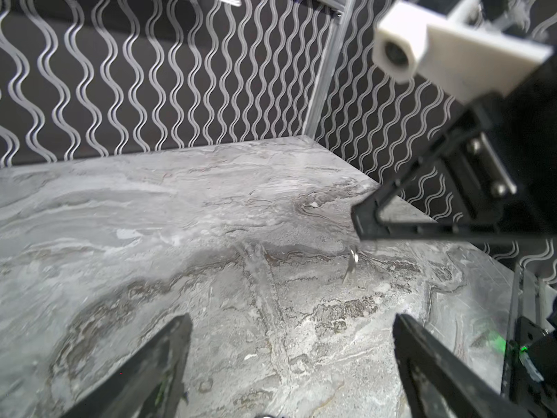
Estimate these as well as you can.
(1) Tell me the distance between the marble table near column 147, row 235 and pixel column 49, row 34. [cm]
Solution: 34.8
(2) Tell me the distance between pixel column 205, row 339 and pixel column 70, row 80. [cm]
Solution: 48.4
(3) Tell me the distance between pixel column 180, row 302 and pixel column 277, row 103. [cm]
Solution: 63.9
(4) Tell me the distance between pixel column 239, row 134 and pixel column 295, row 103. [cm]
Solution: 23.7
